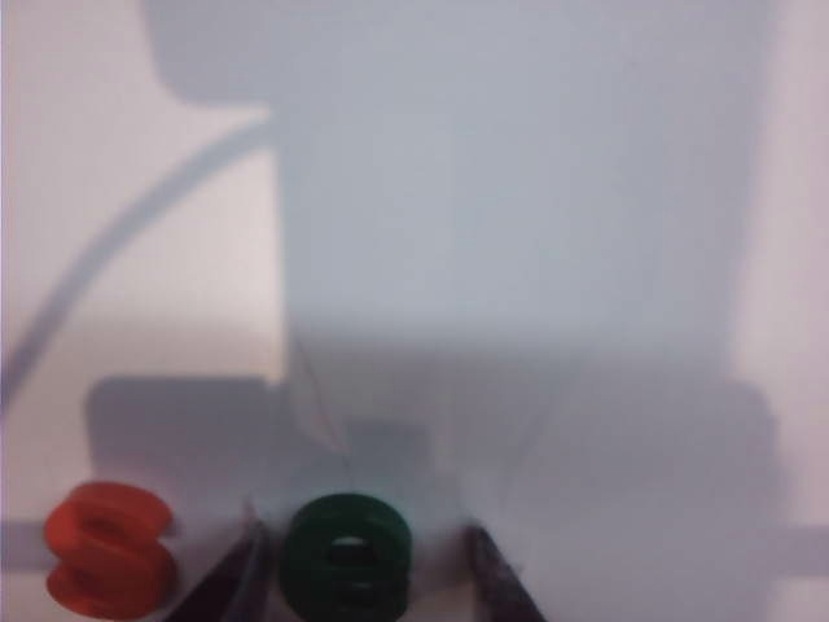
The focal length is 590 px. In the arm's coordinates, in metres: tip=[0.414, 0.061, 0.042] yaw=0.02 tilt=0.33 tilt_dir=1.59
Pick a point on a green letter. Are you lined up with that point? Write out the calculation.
Green letter: at (345, 552)
Spot straight below the gripper: (367, 534)
Gap right in the image ~ -0.004 m
Gap up in the image ~ -0.004 m
Image right, in the arm's axes = (cos(yaw), sin(yaw)) = (cos(0.02), sin(0.02)) = (1.000, 0.020)
Image up, in the arm's axes = (-sin(yaw), cos(yaw)) = (-0.020, 1.000)
Move = gap right * image right + gap up * image up = -0.004 * (1.000, 0.020) + (-0.004) * (-0.020, 1.000) = (-0.004, -0.004) m
Goal = tip + move = (0.414, 0.061) + (-0.004, -0.004) = (0.410, 0.057) m
Length of the move = sqrt((-0.004)**2 + (-0.004)**2) = 0.006 m
Lined up (within 0.02 m)? 0.006 < 0.02, so yes
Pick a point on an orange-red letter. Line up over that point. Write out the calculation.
Orange-red letter: at (110, 550)
Spot straight below the gripper: (367, 534)
Gap right in the image ~ -0.042 m
Gap up in the image ~ -0.003 m
Image right, in the arm's axes = (cos(yaw), sin(yaw)) = (cos(0.02), sin(0.02)) = (1.000, 0.020)
Image up, in the arm's axes = (-sin(yaw), cos(yaw)) = (-0.020, 1.000)
Move = gap right * image right + gap up * image up = -0.042 * (1.000, 0.020) + (-0.003) * (-0.020, 1.000) = (-0.042, -0.004) m
Goal = tip + move = (0.414, 0.061) + (-0.042, -0.004) = (0.372, 0.057) m
Length of the move = sqrt((-0.042)**2 + (-0.004)**2) = 0.042 m
Lined up before moving (within 0.02 m)? 0.042 >= 0.02, so no
